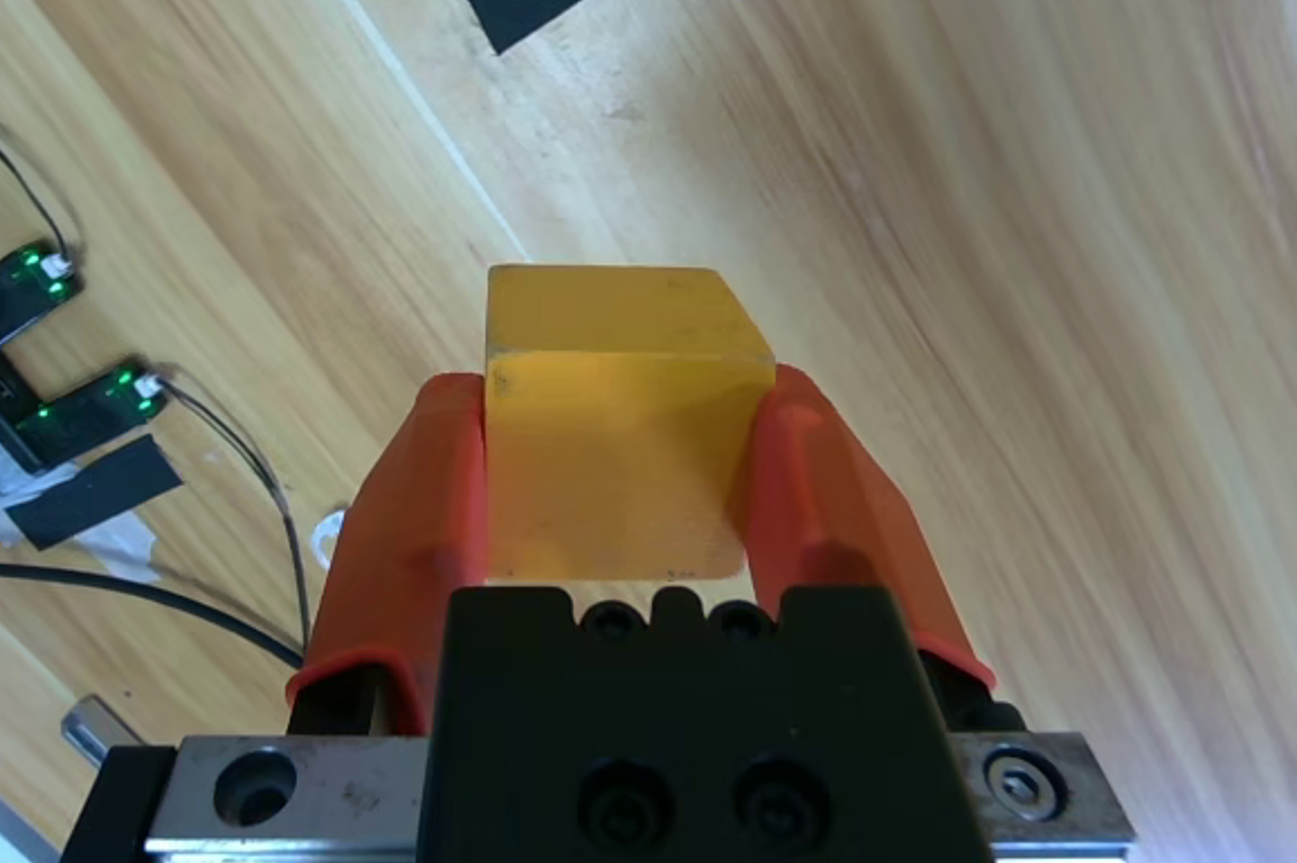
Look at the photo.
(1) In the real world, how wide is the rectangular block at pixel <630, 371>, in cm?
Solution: 3.9
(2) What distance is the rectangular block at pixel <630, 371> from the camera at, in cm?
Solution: 12.5
